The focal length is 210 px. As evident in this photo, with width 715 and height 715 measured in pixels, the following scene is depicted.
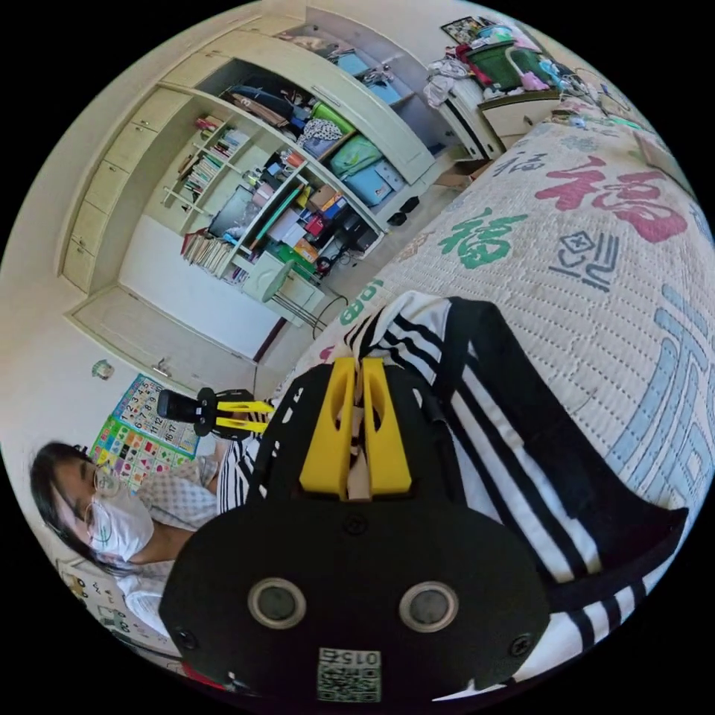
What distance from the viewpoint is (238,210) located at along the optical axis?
145.0 centimetres

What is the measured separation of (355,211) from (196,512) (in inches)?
75.97

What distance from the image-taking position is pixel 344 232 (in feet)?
5.03

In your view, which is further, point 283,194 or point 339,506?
point 283,194

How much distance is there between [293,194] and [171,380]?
1932mm

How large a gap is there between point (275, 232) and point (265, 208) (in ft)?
1.01

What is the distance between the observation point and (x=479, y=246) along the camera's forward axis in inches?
7.44

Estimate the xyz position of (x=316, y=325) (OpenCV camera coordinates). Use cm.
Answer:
(-31.8, -28.8, 167.1)

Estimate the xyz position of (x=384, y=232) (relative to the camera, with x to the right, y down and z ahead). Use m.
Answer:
(0.246, -1.075, 1.557)

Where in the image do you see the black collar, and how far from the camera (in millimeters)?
[521, 395], 97 millimeters

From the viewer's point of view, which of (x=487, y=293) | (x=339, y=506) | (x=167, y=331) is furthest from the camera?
(x=167, y=331)

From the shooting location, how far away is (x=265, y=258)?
150.4cm

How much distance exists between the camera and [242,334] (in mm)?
2386

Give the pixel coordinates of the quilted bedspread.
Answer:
(596, 246)

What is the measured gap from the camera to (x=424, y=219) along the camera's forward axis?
1.27m

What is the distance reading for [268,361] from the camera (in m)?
2.29

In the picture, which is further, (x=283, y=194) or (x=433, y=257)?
(x=283, y=194)

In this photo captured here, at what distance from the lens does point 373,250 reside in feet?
5.19

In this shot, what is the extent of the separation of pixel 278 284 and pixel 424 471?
52.38 inches
